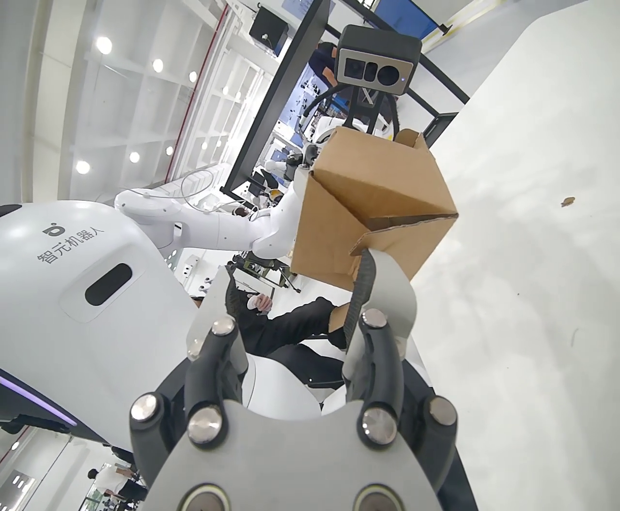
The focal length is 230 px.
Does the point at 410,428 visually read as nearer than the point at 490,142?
Yes

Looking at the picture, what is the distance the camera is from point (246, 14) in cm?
390.0

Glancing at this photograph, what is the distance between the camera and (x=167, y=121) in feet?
14.455

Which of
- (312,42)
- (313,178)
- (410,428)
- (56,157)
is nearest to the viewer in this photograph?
(410,428)

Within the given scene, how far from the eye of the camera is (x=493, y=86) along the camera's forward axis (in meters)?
0.447

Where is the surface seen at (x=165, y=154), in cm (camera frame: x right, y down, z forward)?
(-270.8, -216.4, 478.4)

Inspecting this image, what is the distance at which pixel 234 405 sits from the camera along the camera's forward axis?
0.207ft

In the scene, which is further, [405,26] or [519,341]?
[405,26]

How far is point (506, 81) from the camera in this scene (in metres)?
0.413

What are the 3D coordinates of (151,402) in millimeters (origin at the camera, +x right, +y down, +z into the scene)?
(-41, 41, 67)

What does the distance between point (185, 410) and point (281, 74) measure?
37.68 inches

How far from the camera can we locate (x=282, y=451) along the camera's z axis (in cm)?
5.4

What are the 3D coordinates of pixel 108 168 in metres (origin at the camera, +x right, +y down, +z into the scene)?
(-3.078, -1.499, 3.761)

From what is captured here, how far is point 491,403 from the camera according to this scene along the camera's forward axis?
211 millimetres

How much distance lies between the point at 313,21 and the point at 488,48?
2062 mm

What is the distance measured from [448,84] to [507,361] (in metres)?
1.071

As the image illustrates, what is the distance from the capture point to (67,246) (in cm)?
24.8

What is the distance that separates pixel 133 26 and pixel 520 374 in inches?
191.04

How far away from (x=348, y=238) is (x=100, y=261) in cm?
29.5

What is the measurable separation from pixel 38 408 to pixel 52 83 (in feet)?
13.786

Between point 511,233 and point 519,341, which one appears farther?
point 511,233

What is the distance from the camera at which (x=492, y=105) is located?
426 mm

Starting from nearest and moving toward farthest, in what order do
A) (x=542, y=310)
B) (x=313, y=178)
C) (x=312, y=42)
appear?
(x=313, y=178)
(x=542, y=310)
(x=312, y=42)
